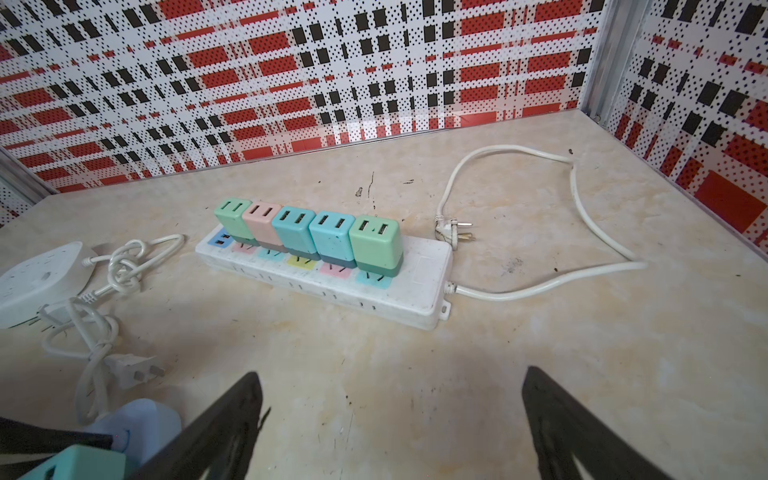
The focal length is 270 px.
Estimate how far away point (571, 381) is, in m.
0.196
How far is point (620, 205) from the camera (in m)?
0.304
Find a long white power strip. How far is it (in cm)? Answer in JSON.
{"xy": [406, 299], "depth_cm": 23.0}
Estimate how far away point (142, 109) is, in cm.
53.8
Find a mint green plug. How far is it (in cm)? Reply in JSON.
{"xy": [374, 234], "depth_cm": 22.3}
